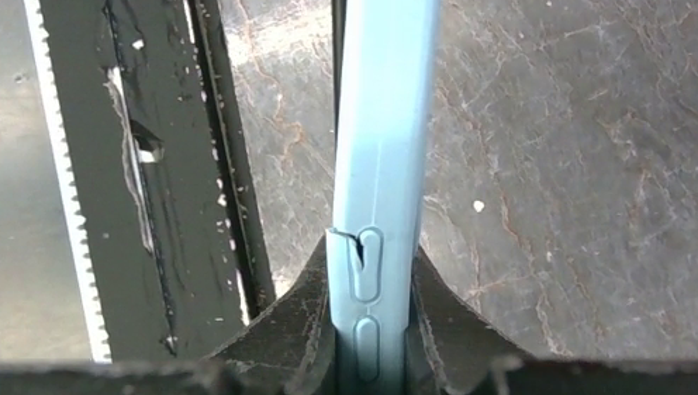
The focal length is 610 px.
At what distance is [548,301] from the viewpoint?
0.388 m

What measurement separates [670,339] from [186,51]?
0.377 meters

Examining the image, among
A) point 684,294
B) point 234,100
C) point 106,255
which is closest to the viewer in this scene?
point 684,294

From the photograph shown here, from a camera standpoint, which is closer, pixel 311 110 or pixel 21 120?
pixel 311 110

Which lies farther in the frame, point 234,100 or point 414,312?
point 234,100

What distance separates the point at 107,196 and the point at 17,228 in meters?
0.082

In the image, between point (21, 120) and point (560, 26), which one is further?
point (21, 120)

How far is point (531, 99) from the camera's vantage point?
0.381m

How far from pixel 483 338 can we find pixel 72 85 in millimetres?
442

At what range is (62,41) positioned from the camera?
45.4cm

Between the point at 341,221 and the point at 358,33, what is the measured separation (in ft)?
0.085

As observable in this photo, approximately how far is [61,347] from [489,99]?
1.197 feet

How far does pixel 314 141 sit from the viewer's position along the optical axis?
417mm

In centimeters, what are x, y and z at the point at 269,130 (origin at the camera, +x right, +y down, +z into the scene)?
(-5.4, -4.7, 42.5)

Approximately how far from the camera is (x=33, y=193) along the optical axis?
468 mm

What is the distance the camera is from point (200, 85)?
0.434 metres

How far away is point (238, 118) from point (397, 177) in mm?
360

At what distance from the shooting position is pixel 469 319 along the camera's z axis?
94 mm

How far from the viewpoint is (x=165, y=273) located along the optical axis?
1.471 feet

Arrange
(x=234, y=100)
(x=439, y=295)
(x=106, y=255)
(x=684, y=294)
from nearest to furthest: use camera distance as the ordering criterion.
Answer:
(x=439, y=295)
(x=684, y=294)
(x=234, y=100)
(x=106, y=255)

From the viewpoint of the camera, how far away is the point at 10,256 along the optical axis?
0.476m

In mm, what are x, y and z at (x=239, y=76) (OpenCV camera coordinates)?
(-76, -85, 427)

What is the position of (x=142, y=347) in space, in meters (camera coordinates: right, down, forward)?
(-0.150, 0.110, 0.455)
